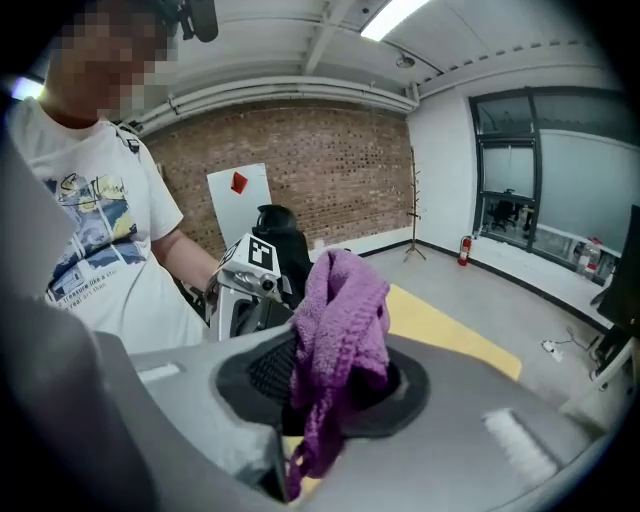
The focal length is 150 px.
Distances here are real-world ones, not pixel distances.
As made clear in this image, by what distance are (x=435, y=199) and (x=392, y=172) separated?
0.798m

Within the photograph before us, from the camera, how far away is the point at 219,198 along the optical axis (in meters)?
1.021

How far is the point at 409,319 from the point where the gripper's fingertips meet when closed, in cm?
48.5

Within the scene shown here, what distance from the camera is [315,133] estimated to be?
1.553 meters

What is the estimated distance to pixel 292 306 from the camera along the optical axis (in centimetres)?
103.0

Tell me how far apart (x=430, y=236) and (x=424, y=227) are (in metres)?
0.186

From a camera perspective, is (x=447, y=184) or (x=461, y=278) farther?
(x=447, y=184)

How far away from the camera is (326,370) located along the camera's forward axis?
6.5 centimetres

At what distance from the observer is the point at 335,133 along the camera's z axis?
162.4 centimetres

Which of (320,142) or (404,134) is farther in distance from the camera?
(404,134)

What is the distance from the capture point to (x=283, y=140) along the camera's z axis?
1474 millimetres

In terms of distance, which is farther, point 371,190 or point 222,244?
point 371,190

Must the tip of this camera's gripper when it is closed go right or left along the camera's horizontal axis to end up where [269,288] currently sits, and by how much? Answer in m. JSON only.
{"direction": "left", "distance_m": 0.081}

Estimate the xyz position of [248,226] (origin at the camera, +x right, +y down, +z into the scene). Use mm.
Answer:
(-646, -243, 1185)

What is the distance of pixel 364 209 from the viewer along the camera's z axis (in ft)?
6.982

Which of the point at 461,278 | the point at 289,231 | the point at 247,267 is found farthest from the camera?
the point at 461,278

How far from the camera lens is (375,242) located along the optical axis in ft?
7.816

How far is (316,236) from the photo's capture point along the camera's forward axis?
2.021 m

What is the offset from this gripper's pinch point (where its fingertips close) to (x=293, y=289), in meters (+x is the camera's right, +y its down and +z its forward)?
(-0.207, 0.176, 0.885)

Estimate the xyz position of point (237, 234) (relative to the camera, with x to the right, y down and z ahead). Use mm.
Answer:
(-741, -176, 1170)

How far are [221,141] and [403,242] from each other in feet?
10.087

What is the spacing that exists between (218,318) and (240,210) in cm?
120.9

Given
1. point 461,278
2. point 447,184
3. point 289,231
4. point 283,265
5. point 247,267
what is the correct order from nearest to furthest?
point 247,267
point 289,231
point 283,265
point 461,278
point 447,184

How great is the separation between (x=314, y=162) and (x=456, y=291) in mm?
2219

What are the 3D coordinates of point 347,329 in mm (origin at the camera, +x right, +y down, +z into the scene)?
(11, 36, 68)

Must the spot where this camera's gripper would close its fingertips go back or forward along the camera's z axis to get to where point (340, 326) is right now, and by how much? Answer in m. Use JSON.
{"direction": "back", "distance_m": 0.037}

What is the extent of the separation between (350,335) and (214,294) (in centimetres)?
21.3
